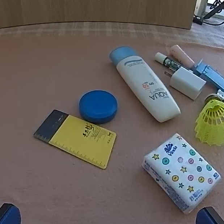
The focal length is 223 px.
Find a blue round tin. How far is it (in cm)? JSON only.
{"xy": [98, 106], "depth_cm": 28.1}
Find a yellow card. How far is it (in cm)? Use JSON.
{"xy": [76, 137], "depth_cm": 26.8}
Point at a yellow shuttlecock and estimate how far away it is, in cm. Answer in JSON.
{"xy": [217, 121], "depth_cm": 25.6}
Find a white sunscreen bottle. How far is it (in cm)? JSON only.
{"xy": [145, 83], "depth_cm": 29.1}
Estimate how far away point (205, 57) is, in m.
0.379
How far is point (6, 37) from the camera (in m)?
0.396
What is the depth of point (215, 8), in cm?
44.3
